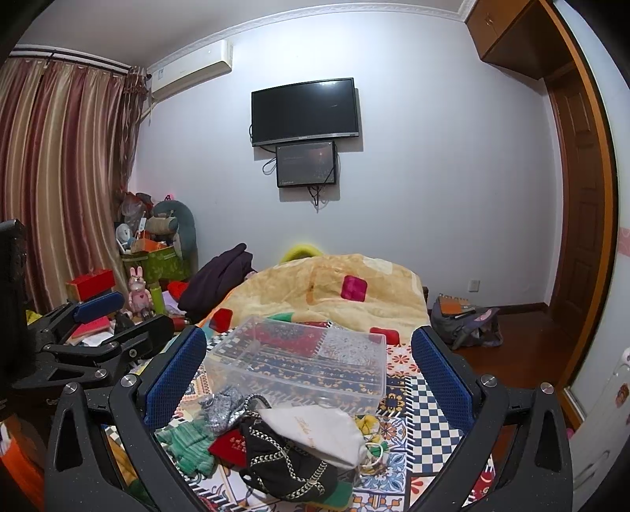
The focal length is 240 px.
Q1. What distance is the box at pixel <307, 362> from the camera at?
A1. About 0.43 m

Q2. Compute the depth of the bag at pixel <465, 323> in camera coordinates.
A2. About 1.16 m

Q3. Tell me the distance between the camera and pixel <152, 243>.
A3. About 1.52 m

Q4. At what distance from the camera does pixel <118, 273> appear?
A4. About 1.46 m

Q5. What is the distance between the camera and pixel <297, 147>?
A5. About 1.44 m

Q6. From the camera, how far is pixel <510, 336>?
A6. About 1.19 m

Q7. Is distance camera to pixel <240, 192> smaller than 2 m? (yes/no)
A7. Yes

Q8. What is the depth value of pixel <278, 101>?
A8. About 1.38 m

